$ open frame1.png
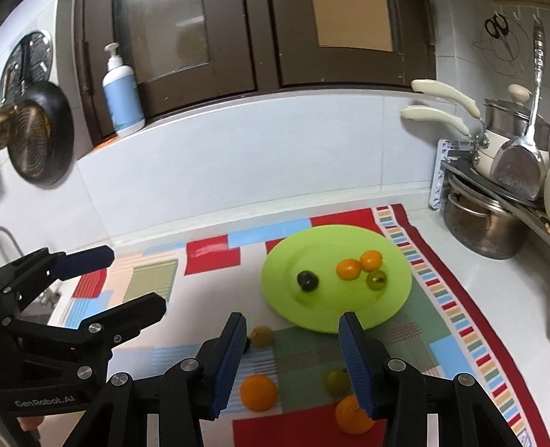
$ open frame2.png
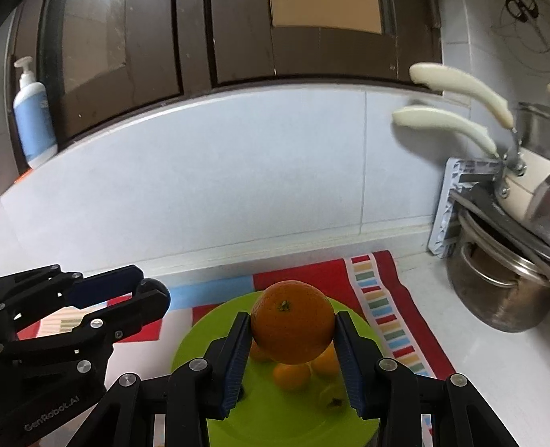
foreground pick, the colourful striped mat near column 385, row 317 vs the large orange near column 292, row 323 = the large orange
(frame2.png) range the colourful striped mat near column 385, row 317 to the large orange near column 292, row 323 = 21.6 cm
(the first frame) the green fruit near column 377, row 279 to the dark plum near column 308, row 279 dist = 9.5 cm
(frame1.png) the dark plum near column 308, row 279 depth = 32.4 cm
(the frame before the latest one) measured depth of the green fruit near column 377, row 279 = 30.4 cm
